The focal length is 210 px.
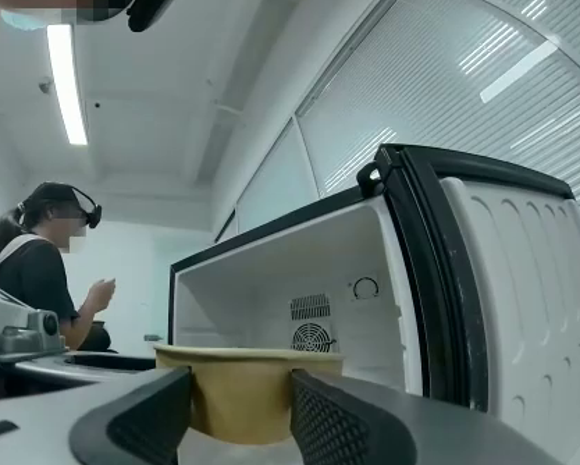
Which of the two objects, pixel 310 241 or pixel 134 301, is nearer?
pixel 310 241

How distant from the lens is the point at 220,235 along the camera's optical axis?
8.675 ft

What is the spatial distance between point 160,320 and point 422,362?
2.619 m

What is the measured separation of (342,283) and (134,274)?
261.1cm

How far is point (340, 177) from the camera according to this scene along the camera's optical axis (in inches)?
39.73

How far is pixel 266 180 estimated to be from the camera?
1650 millimetres

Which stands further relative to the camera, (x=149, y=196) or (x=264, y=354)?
(x=149, y=196)

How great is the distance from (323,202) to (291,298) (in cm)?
27.2

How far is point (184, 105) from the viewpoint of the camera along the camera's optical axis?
2.089 m

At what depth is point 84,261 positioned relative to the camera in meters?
1.784

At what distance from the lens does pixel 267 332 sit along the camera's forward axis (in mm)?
456

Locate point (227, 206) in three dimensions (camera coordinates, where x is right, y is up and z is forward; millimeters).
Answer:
(-702, 308, 2344)

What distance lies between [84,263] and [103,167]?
4.872ft

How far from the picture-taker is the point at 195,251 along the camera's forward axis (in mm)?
2662

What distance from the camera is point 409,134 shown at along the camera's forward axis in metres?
0.727

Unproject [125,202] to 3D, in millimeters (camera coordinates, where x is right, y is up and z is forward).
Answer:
(-2231, 509, 2396)

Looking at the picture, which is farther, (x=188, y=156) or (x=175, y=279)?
(x=188, y=156)

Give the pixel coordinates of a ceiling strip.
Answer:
(71, 80)
